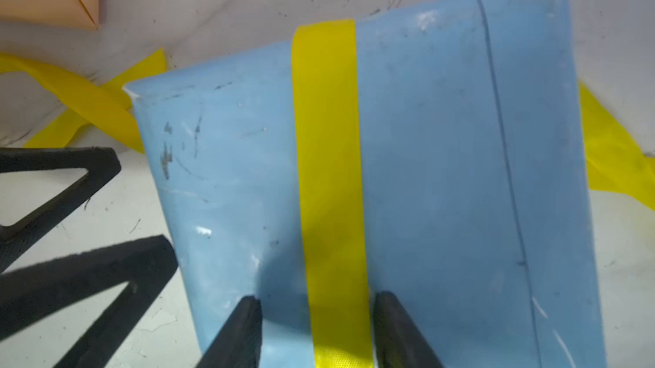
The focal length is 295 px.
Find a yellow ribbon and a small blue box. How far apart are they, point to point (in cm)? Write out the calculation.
Yellow ribbon: at (327, 159), depth ≈ 8.8 cm
Small blue box: at (444, 159), depth ≈ 8.4 cm
Difference in the image plane ≈ 3.3 cm
Depth difference = 8.8 − 8.4 = 0.4 cm
Distance = √(difference in the image plane² + depth difference²) = √(3.3² + 0.4²) = 3.3 cm
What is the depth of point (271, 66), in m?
0.088
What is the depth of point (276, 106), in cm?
8.9
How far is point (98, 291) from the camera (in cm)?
8.4
